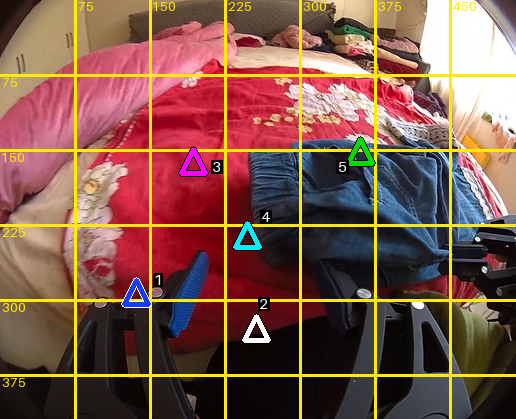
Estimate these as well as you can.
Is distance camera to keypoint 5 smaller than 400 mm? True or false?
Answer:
True
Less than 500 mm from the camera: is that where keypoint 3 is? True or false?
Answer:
True
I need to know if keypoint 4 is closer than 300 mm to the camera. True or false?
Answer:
True
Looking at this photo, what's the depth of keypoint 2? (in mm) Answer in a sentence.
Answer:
The image puts keypoint 2 at a depth of 118 mm.
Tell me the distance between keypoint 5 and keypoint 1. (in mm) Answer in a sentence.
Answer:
Going straight from keypoint 5 to keypoint 1 covers 262 mm.
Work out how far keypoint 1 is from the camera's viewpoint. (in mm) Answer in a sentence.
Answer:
The image puts keypoint 1 at a depth of 116 mm.
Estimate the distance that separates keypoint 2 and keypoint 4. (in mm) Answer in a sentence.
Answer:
The estimated distance from keypoint 4 to keypoint 2 is 77 mm.
